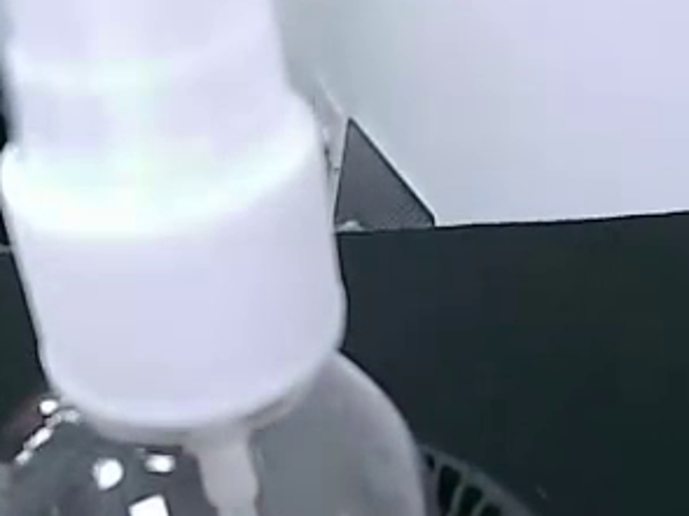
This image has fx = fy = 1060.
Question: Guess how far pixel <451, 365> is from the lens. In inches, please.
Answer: Approximately 11.0 inches.

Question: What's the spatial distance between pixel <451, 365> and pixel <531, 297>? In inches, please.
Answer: My estimate is 1.5 inches.

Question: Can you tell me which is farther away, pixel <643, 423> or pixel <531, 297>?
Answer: Farther: pixel <531, 297>

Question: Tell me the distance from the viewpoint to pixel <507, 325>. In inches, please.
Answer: Close to 11.5 inches.

